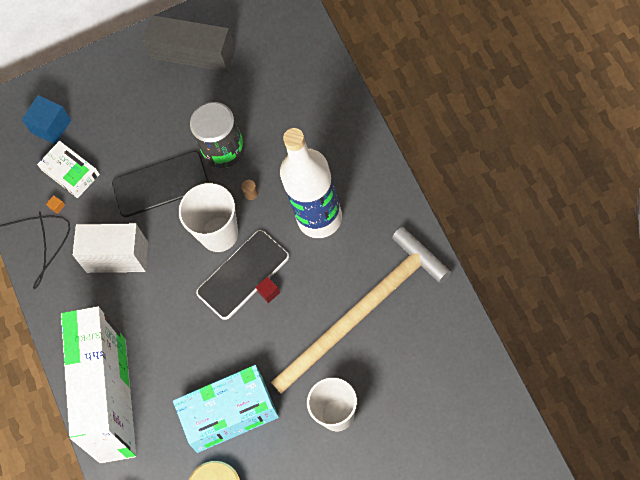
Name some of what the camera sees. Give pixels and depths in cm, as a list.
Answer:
- bottle (309, 187): 212.2 cm
- cylinder (249, 189): 231.6 cm

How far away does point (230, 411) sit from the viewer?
2141mm

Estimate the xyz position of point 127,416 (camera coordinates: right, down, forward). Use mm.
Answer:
(-305, 279, 2185)

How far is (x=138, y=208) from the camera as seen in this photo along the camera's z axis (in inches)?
92.67

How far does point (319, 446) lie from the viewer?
216.5 cm

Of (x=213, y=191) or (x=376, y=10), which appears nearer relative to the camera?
(x=213, y=191)

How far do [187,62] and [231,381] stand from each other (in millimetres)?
617

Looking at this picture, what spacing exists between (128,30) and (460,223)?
89.8 centimetres

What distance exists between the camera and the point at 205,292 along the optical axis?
7.479 feet

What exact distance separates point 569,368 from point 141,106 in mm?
1059

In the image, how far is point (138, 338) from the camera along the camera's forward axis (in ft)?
7.457

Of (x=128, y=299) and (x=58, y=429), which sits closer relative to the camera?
(x=128, y=299)

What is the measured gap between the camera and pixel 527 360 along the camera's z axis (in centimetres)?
287.8

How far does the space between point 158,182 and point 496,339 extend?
2.092ft

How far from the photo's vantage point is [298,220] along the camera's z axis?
7.423 feet

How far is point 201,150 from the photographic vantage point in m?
2.333

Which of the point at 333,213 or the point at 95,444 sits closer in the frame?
the point at 95,444

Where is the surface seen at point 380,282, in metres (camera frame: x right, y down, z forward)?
(0.098, 0.069, 2.234)
